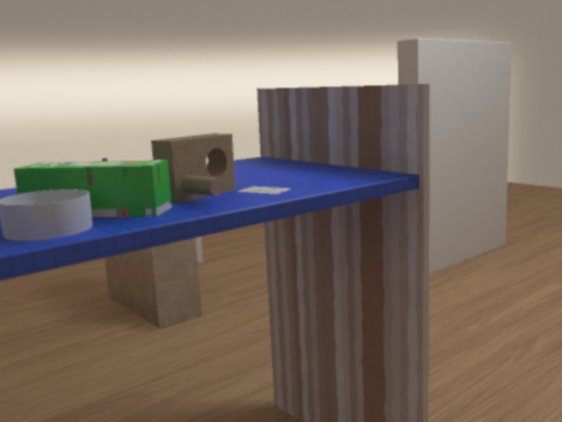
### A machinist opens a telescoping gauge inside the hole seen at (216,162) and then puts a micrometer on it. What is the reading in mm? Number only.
52

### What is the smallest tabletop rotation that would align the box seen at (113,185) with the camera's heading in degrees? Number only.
81

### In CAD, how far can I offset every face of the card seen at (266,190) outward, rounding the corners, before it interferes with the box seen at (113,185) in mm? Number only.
155

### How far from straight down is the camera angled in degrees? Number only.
78

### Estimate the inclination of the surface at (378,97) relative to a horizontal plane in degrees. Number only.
90

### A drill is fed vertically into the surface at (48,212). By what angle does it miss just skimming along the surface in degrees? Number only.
1

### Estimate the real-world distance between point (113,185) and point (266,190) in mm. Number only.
289

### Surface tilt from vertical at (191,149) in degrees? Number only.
0

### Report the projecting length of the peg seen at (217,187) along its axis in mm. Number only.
69

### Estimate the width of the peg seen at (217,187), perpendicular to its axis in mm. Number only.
30

